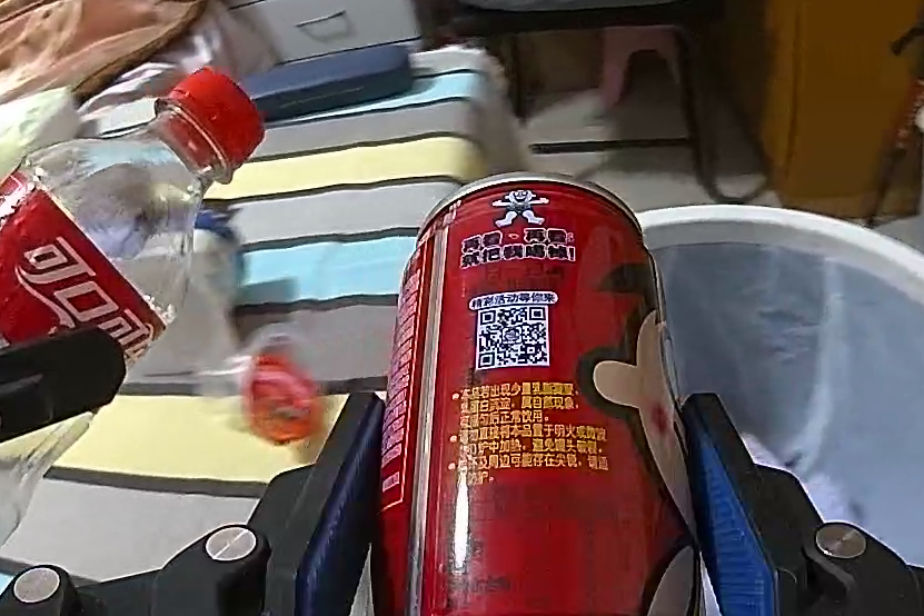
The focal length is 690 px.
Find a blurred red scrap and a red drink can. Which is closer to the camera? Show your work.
Blurred red scrap: pixel (281, 396), depth: about 23.3 cm
Red drink can: pixel (537, 429), depth: about 8.6 cm
Compare the depths: 8.6 < 23.3
Answer: red drink can
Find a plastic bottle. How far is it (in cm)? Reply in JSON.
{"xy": [65, 285], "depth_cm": 12.2}
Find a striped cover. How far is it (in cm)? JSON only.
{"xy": [343, 196], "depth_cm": 37.8}
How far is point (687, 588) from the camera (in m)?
0.082
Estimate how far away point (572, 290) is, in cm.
10.1
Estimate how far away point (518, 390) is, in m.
0.090
